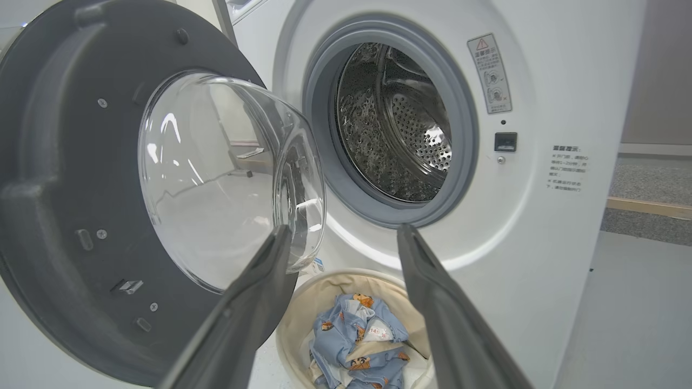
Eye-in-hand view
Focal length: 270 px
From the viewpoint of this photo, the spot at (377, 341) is 45 cm away.
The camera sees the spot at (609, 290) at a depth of 60 cm.
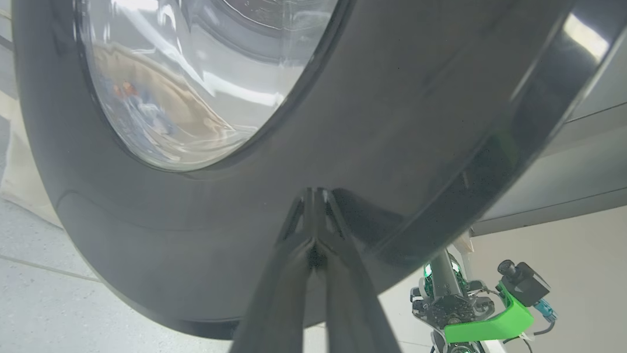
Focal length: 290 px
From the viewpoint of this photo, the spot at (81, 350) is 47 cm away.
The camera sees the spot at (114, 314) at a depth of 52 cm.
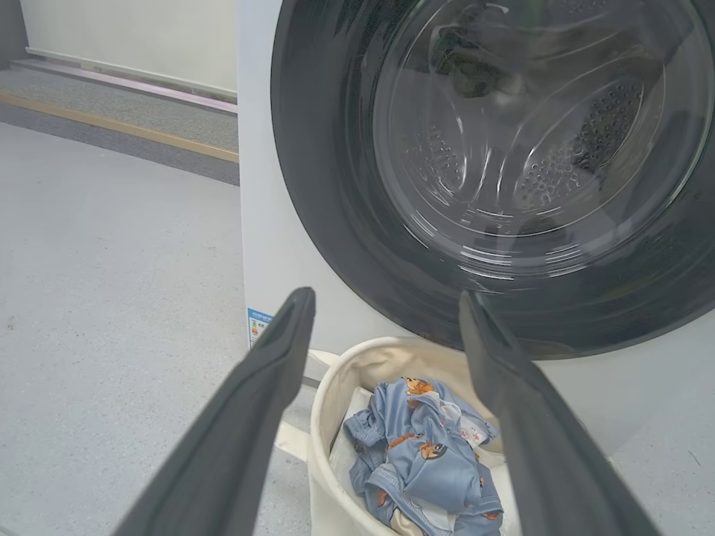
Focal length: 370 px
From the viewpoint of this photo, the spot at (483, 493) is 40 cm away.
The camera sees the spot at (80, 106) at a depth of 133 cm.
